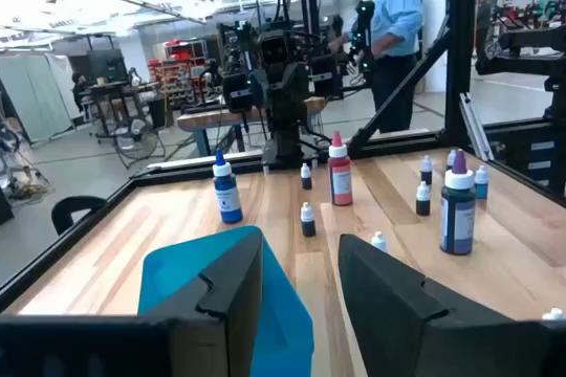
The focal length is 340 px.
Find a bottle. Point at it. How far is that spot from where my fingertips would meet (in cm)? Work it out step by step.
Where the fingertips would meet: pixel (307, 251), depth ≈ 11.0 cm
Bottle: pixel (340, 161), depth ≈ 54.7 cm
Forward = object depth − fingertip depth = 54.7 − 11.0 = 43.7 cm
Right of the fingertips ≈ 9.3 cm
Down from the fingertips ≈ -6.8 cm
Total distance = √(forward² + right² + down²) = √(43.7² + 9.3² + (-6.8)²) = 45.2 cm
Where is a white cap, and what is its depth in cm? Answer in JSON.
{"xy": [307, 209], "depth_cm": 47.8}
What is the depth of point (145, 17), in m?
4.454
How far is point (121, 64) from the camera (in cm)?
457.6
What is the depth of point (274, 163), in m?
0.776
